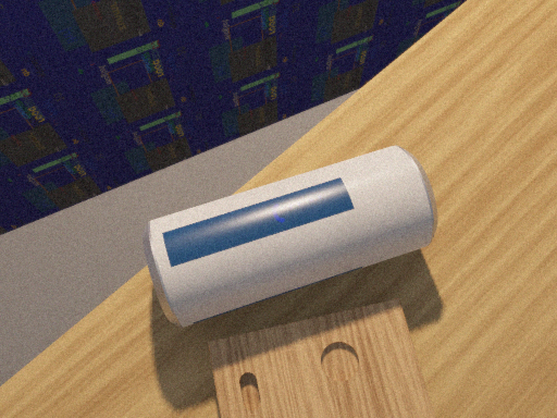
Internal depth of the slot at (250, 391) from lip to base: 0.6 cm
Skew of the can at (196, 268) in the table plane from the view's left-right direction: 19°
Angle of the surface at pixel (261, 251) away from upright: 64°
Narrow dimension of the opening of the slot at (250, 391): 0.8 cm
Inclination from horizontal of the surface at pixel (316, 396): 0°
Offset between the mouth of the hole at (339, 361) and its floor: 0.3 cm
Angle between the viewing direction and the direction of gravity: 21°
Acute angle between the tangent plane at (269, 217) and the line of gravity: 85°
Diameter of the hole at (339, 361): 1.8 cm
